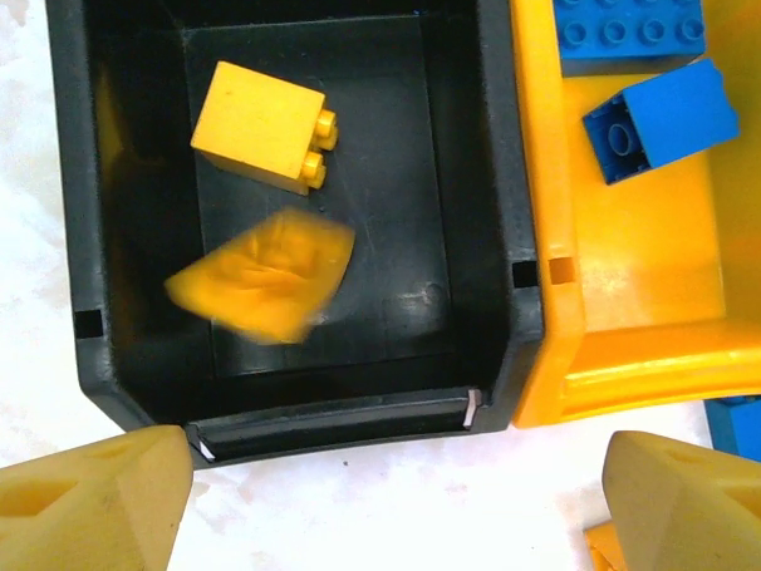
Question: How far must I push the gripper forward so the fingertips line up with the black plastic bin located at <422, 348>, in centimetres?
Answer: 10.2

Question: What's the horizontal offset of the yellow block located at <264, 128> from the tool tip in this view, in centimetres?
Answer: left 4.6

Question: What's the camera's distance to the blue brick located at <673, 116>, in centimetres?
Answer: 18.1

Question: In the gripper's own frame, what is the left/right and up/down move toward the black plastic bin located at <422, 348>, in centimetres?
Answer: right 1.0 and down 4.6

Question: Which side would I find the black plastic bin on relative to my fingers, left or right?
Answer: right

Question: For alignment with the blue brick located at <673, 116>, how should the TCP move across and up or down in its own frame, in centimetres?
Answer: right 10.2 and up 4.5

